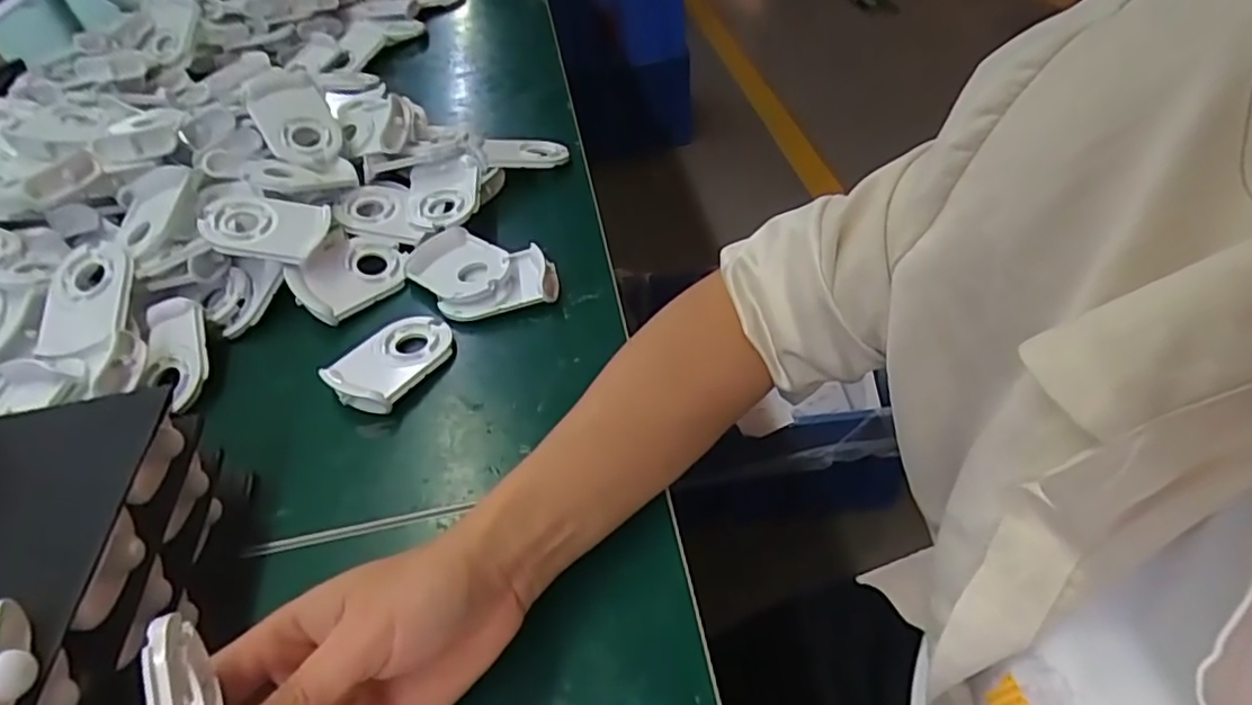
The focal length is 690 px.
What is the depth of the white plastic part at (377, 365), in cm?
45.0
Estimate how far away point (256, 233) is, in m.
0.496
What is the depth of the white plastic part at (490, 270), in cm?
50.0
